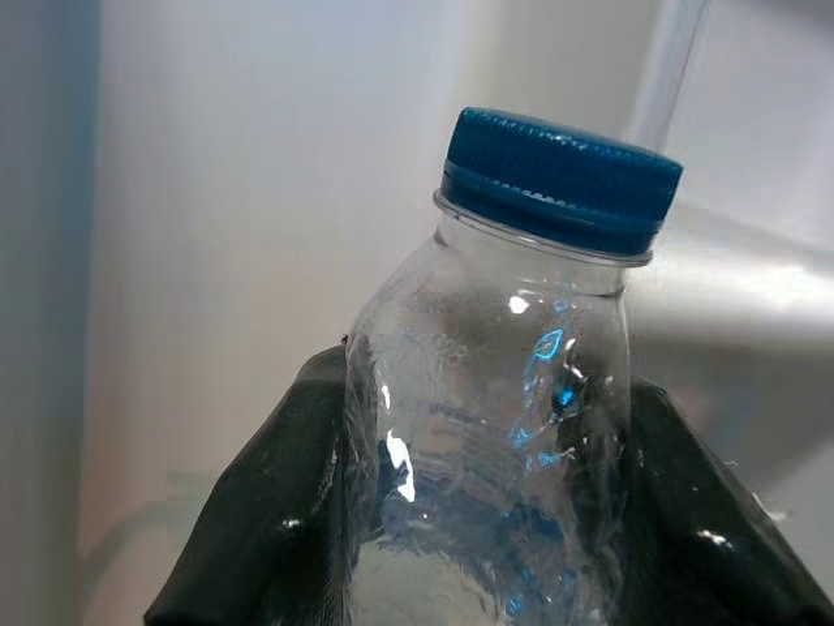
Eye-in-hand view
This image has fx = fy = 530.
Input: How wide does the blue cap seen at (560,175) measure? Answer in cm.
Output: Close to 1.4 cm.
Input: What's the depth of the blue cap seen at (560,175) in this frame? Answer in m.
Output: It's roughly 0.063 m from the lens.
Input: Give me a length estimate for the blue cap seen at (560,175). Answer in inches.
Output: About 1.1 in, I think.
